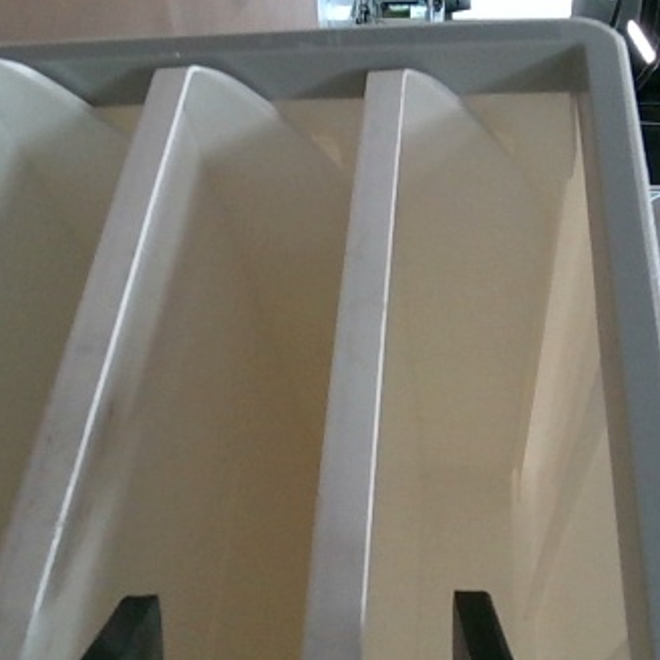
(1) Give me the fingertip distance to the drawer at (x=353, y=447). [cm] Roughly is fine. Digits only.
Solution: 4
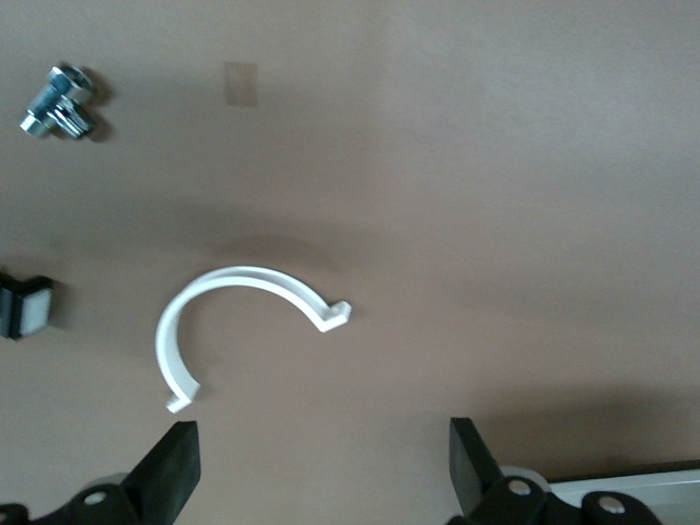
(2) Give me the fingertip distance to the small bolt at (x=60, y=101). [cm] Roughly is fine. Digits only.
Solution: 30
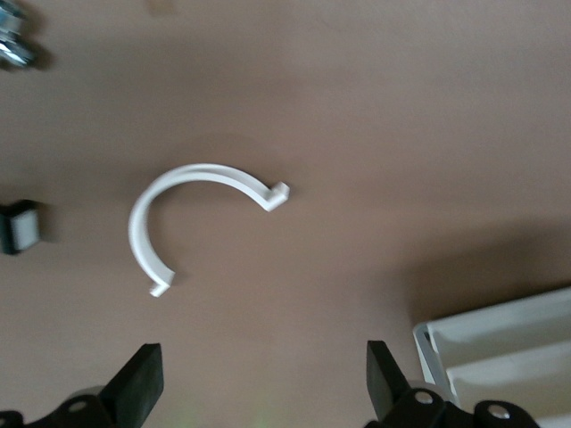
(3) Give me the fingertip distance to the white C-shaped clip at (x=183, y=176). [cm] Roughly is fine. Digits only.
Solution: 21
